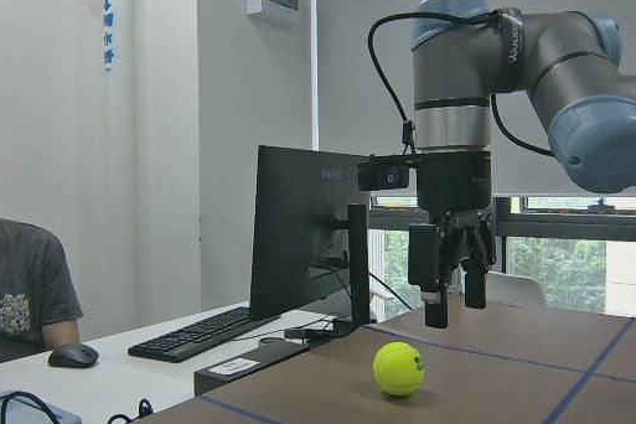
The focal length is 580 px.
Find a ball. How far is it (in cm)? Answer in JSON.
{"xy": [398, 367], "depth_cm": 73.5}
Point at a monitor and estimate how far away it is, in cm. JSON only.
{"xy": [310, 216], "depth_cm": 118.4}
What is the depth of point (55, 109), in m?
2.458
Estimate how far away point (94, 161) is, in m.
2.588
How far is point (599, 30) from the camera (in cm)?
52.8
